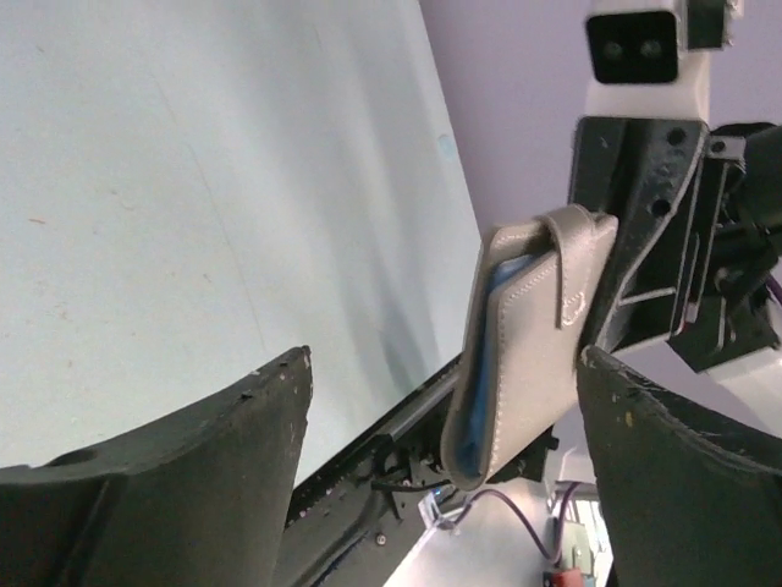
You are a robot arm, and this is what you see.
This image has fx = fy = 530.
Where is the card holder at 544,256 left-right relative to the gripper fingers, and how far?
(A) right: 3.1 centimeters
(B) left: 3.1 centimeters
(A)
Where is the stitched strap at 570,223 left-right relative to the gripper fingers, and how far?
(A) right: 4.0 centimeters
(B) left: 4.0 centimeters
(A)
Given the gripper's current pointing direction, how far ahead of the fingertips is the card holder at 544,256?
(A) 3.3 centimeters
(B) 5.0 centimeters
(A)
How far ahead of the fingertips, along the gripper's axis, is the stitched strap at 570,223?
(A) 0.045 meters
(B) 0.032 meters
(A)
